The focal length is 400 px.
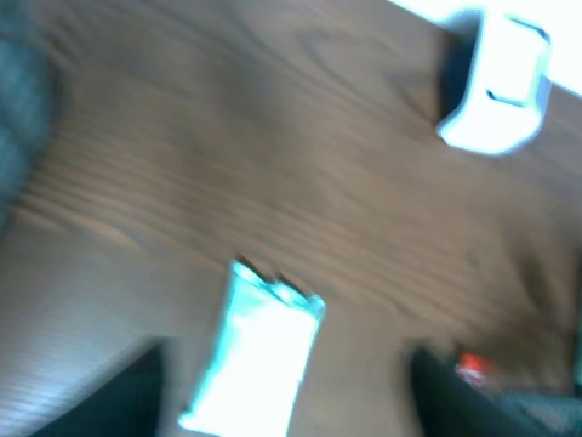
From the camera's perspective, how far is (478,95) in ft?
1.298

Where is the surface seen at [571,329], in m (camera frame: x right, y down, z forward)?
(0.337, 0.133, 0.474)

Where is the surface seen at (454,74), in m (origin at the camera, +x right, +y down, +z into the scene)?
(0.181, -0.160, 0.439)

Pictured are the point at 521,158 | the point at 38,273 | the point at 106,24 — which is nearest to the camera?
the point at 38,273

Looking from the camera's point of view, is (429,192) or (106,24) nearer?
(106,24)

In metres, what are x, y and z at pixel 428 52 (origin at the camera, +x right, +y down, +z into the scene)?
(0.163, -0.197, 0.468)

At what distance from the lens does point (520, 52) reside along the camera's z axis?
0.401 meters

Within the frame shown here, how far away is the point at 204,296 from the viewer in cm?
33.3

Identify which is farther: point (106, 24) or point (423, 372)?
point (106, 24)

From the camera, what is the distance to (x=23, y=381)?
0.914ft

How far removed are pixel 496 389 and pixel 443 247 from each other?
0.529 ft

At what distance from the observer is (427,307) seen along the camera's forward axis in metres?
0.408

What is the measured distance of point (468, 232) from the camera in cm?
44.4

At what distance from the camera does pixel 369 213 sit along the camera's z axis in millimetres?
403

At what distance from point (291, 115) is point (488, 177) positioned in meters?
0.251

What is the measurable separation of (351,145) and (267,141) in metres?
0.091

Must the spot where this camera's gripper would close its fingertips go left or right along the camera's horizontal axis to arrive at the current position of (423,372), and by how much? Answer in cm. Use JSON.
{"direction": "right", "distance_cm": 2.8}

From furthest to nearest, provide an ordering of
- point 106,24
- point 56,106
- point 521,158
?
point 521,158, point 106,24, point 56,106

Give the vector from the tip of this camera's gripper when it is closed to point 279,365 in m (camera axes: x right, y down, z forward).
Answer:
(-0.007, 0.087, 0.227)

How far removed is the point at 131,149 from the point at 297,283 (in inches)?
7.37

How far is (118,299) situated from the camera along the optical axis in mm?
309

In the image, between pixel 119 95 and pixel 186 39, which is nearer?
pixel 119 95

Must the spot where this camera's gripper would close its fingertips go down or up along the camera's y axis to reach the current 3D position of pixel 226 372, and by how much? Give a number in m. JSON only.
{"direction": "down", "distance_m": 0.086}

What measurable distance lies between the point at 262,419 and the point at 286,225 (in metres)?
0.166

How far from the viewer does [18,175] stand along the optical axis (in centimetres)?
27.7

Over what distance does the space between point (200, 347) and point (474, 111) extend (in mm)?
346

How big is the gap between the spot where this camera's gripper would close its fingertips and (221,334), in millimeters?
235
